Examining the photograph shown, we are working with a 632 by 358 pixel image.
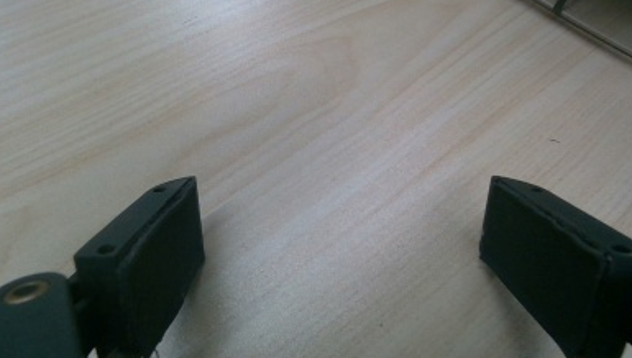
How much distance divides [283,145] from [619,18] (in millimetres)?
153

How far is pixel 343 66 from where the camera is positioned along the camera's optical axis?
0.141 meters

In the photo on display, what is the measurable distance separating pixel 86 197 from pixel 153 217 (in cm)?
6.0

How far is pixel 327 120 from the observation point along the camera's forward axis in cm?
12.8

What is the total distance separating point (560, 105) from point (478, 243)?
6.8 cm

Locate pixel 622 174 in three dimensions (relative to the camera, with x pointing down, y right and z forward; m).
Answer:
(-0.001, 0.102, 0.120)

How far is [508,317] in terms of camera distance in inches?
3.89

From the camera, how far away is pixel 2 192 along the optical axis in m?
0.112

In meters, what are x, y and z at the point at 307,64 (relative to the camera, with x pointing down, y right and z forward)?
(-0.045, -0.003, 0.140)

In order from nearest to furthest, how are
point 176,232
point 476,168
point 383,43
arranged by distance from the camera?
point 176,232 → point 476,168 → point 383,43

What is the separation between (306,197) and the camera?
114mm

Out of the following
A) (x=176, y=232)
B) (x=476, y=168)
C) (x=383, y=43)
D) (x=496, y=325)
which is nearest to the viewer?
(x=176, y=232)

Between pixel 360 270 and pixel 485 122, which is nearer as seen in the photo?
pixel 360 270

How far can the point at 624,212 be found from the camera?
0.374 feet

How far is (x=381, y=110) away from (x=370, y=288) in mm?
63

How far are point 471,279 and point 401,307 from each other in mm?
23

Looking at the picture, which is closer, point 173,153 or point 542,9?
point 173,153

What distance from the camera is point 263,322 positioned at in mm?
97

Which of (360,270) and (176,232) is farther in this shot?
(360,270)

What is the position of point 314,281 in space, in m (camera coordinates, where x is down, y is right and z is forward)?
(0.029, -0.001, 0.102)

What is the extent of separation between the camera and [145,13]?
153 mm

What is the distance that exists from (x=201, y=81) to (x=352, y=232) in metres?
0.082

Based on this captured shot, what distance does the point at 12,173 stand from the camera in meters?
0.116
